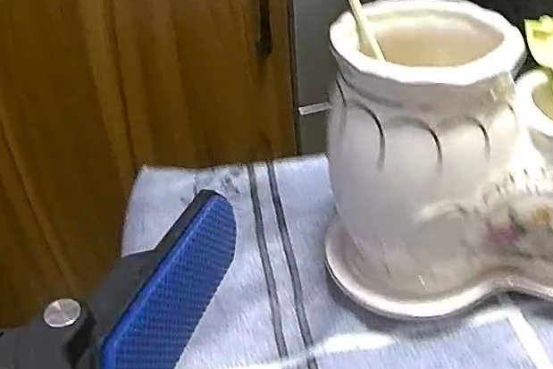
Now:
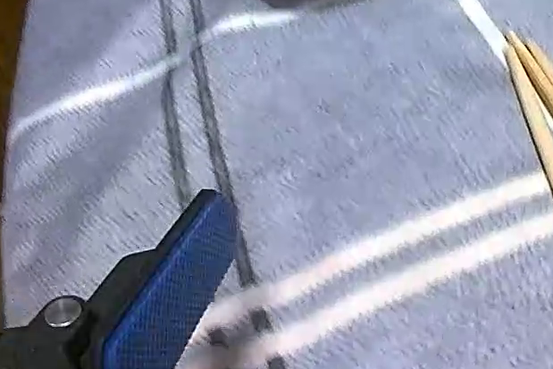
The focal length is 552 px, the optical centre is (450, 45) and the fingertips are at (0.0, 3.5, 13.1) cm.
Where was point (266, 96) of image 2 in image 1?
out of view
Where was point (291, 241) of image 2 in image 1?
out of view
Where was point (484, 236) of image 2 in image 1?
out of view
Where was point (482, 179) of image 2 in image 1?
out of view
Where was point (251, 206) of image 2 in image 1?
out of view
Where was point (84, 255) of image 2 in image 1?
out of view
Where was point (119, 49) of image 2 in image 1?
[233, 341]
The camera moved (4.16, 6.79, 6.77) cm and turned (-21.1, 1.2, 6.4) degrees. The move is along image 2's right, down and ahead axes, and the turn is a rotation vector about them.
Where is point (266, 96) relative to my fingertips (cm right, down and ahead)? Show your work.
In image 1: out of view, so can't triangulate
Depth by eye: about 19.9 cm
Right of the camera: about -6.9 cm
Down from the camera: about 1.9 cm
Offset = (right, down, depth) - fingertips = (-6.9, 1.9, 19.9) - (0.0, 3.5, 13.1) = (-6.9, -1.6, 6.8) cm
Would the fingertips close on that exact spot? no
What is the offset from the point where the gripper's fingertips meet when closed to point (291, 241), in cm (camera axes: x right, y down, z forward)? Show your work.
In image 1: out of view, so can't triangulate
Depth by eye: about 15.6 cm
Right of the camera: about -4.9 cm
Down from the camera: about 6.0 cm
Offset = (right, down, depth) - fingertips = (-4.9, 6.0, 15.6) - (0.0, 3.5, 13.1) = (-4.9, 2.5, 2.5) cm
Would the fingertips close on that exact spot? no
